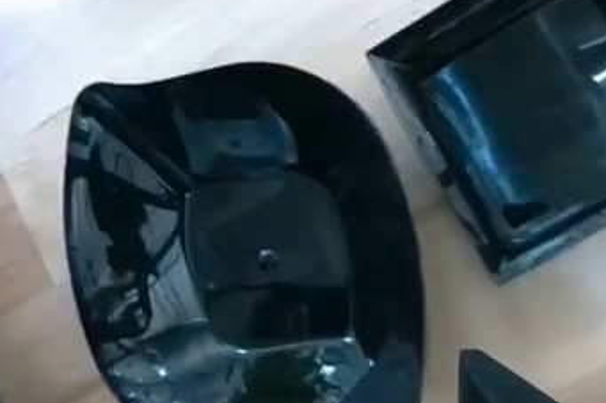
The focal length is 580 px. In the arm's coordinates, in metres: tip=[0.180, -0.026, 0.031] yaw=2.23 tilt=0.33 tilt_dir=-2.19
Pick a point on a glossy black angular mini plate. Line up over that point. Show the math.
Glossy black angular mini plate: at (564, 107)
Spot straight below the gripper: (444, 341)
Offset right in the image: about 0.028 m
Offset up in the image: about 0.057 m
Image right, in the arm's axes = (cos(yaw), sin(yaw)) = (cos(2.23), sin(2.23)) = (-0.612, 0.790)
Image up, in the arm's axes = (-sin(yaw), cos(yaw)) = (-0.790, -0.612)
Move = offset right * image right + offset up * image up = 0.028 * (-0.612, 0.790) + 0.057 * (-0.790, -0.612) = (-0.062, -0.013) m
New position = tip + move = (0.180, -0.026) + (-0.062, -0.013) = (0.118, -0.039) m
Distance to move = sqrt((-0.062)^2 + (-0.013)^2) = 0.063 m
Lined up before moving (within 0.02 m)? 0.063 >= 0.02, so no
